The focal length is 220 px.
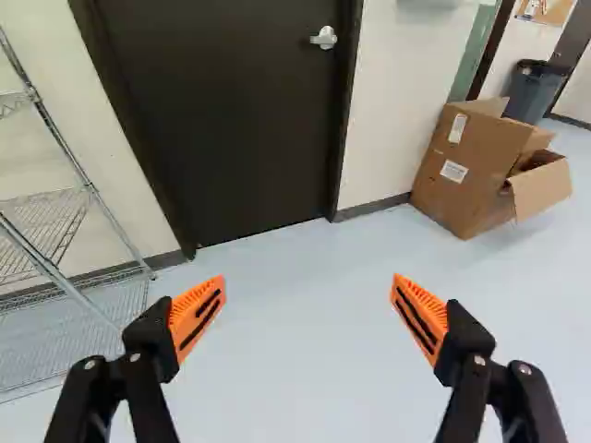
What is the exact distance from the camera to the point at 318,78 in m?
1.053

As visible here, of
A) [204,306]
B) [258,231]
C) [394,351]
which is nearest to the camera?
[204,306]

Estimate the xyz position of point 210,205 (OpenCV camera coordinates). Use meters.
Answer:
(-0.537, -0.148, 1.269)

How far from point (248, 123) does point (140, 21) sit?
0.499 meters

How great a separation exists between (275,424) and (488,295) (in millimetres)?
1132

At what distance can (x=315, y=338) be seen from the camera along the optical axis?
3.150 feet

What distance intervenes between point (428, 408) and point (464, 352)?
3.067 feet

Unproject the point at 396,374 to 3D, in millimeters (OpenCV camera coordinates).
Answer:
(361, 554, 846)

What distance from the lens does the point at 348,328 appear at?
3.249ft

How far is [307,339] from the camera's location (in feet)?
3.143

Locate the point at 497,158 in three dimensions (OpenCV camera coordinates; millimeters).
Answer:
(947, -356, 1059)

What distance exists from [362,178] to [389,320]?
87.6 centimetres

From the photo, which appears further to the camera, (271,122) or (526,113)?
(526,113)

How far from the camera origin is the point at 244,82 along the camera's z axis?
3.180ft

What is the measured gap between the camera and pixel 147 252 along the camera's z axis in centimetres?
126.5

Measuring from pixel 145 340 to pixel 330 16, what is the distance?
127.3 centimetres

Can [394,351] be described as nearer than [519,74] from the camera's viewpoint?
Yes

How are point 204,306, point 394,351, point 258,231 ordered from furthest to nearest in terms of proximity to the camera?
1. point 258,231
2. point 394,351
3. point 204,306

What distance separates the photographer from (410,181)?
162.4 cm

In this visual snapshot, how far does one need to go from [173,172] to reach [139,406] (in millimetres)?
1216

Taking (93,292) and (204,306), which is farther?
(93,292)

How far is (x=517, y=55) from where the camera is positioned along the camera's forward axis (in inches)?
81.68

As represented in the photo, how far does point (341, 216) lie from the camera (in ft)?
5.123
